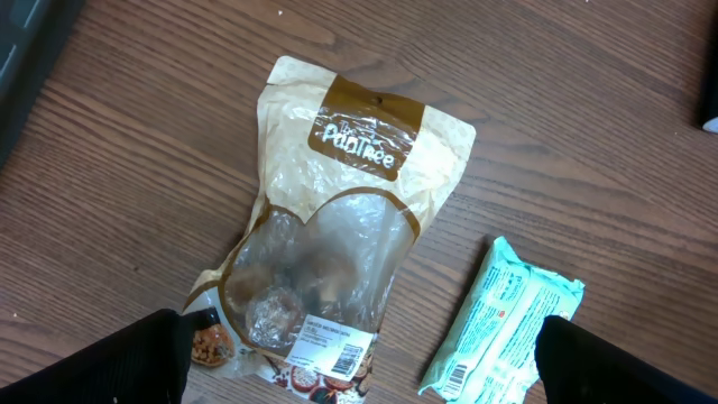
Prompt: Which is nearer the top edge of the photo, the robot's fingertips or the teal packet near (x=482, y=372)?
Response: The robot's fingertips are closer to the top edge than the teal packet near (x=482, y=372).

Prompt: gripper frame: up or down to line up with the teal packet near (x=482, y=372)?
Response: Go down.

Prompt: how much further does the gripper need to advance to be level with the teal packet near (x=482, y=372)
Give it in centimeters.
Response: 11.2 cm forward.

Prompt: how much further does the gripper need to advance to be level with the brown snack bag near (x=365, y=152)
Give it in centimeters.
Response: 17.2 cm forward.

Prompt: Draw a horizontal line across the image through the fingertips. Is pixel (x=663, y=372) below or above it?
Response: Pixel (x=663, y=372) appears below the fingertips in the image.

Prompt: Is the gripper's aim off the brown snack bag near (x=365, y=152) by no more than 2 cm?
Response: Yes.

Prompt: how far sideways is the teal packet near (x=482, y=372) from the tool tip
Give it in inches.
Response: Around 3.5 in to the right.

